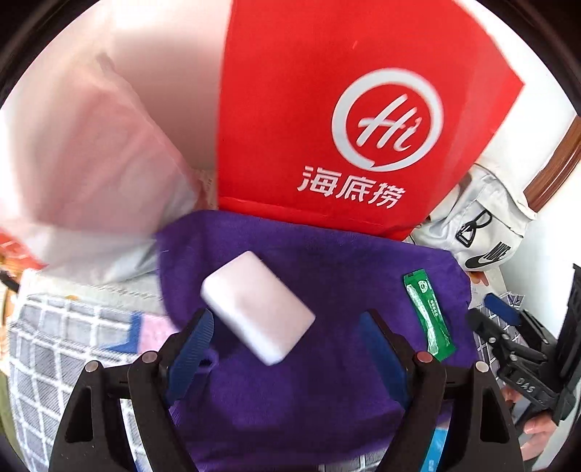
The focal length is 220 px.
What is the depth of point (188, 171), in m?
0.171
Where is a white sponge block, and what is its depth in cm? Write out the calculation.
Position in the image: (257, 307)
Endpoints: (219, 268), (295, 345)
Apparent size = √((295 - 219)² + (345 - 268)²) = 108 px
Real size ≈ 8.0 cm
Depth = focal length × real size / apparent size = 220 × 8.0 / 108 = 16.3 cm
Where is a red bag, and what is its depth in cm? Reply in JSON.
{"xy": [327, 109], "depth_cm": 11.6}
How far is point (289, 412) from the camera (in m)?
0.149
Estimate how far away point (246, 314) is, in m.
0.153
